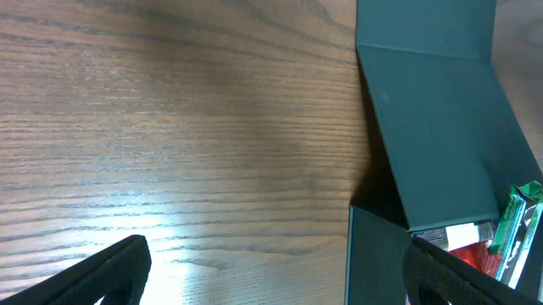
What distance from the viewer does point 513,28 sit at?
0.350 metres

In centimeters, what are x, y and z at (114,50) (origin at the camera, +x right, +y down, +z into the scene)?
(-11.9, -7.7, 20.5)

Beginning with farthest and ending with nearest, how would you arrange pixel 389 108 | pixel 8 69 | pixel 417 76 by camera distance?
1. pixel 417 76
2. pixel 389 108
3. pixel 8 69

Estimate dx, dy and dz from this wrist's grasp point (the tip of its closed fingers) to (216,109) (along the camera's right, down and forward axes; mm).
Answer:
(-48, -71, 140)

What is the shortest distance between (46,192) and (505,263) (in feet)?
1.291

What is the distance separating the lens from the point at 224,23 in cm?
22.9

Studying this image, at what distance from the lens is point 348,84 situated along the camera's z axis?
27.7 cm

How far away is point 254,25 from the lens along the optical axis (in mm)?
238

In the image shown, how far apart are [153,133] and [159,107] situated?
0.071 feet

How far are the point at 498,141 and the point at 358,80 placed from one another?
0.530 ft

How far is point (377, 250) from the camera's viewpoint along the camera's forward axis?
0.846ft

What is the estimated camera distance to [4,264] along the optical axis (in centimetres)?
19.8

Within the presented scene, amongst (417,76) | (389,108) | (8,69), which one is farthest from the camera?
(417,76)

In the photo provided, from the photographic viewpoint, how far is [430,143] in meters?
0.254

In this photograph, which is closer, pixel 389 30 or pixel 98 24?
pixel 98 24

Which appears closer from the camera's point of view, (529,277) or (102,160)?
(102,160)

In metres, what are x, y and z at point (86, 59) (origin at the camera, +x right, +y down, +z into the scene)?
(-0.137, -0.068, 0.199)

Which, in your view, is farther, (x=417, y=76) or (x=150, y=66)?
(x=417, y=76)

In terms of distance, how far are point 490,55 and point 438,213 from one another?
244 mm

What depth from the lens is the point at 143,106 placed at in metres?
0.216

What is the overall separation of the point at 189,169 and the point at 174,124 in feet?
0.128

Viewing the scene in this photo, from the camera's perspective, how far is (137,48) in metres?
0.210

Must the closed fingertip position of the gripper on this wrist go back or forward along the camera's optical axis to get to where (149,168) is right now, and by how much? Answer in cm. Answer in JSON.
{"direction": "forward", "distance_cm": 12.8}

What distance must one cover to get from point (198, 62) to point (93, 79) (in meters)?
0.078

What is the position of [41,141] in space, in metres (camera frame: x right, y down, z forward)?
(-0.168, -0.008, 0.196)

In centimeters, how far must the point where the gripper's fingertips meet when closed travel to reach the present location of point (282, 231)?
18.2

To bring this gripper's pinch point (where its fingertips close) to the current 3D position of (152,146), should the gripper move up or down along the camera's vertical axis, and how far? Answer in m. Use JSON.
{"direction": "up", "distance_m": 0.039}
